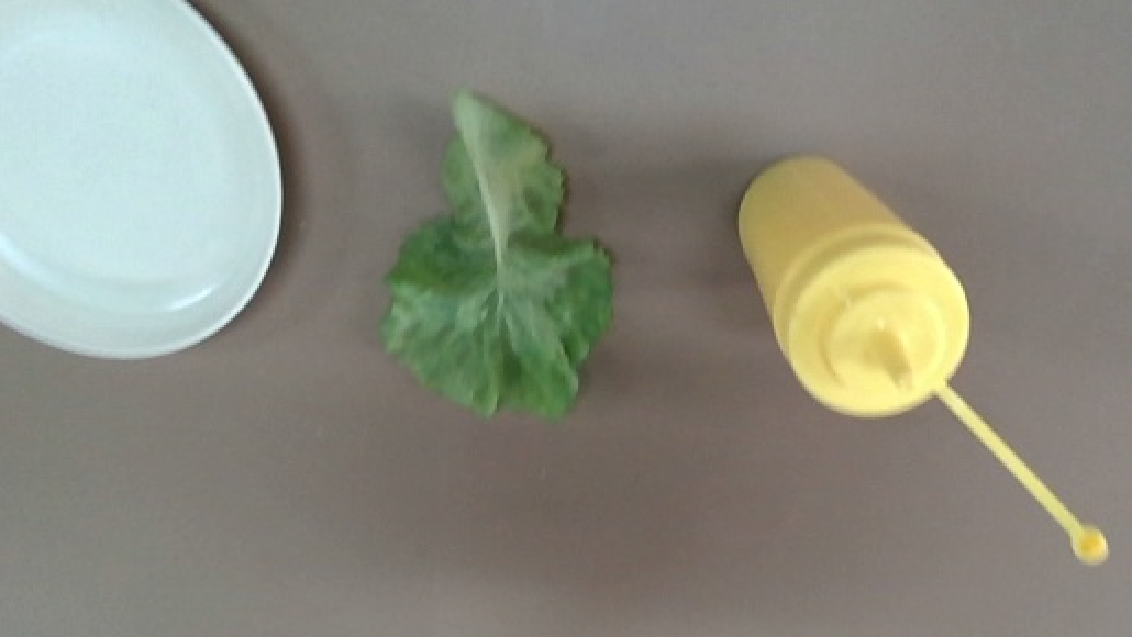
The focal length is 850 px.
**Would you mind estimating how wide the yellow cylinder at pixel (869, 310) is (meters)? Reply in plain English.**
From the image, the width of the yellow cylinder at pixel (869, 310) is estimated at 0.059 meters.

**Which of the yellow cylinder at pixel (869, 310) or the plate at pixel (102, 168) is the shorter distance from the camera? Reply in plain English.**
Comparing the yellow cylinder at pixel (869, 310) with the plate at pixel (102, 168), the nearer to the camera is the yellow cylinder.

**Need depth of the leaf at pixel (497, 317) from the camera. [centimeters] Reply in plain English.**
From the lens, the leaf at pixel (497, 317) is about 44.2 centimeters away.

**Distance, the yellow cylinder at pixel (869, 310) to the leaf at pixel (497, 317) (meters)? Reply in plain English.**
Between the yellow cylinder at pixel (869, 310) and the leaf at pixel (497, 317), the distance is 0.221 meters.

